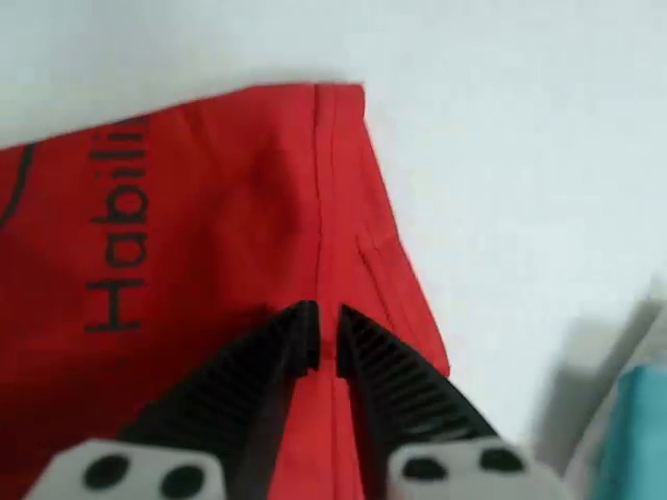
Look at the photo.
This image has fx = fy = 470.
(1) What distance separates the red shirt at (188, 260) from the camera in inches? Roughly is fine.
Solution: 6 inches
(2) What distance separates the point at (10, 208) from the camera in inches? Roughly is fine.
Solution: 6 inches
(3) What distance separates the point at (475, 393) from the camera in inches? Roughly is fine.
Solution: 7 inches
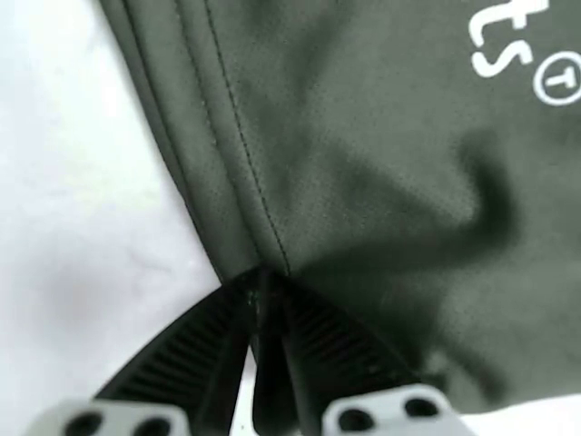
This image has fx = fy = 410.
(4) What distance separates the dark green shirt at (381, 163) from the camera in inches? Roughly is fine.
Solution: 4 inches
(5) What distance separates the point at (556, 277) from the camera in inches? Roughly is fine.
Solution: 4 inches
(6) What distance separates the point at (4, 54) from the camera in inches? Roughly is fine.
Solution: 5 inches
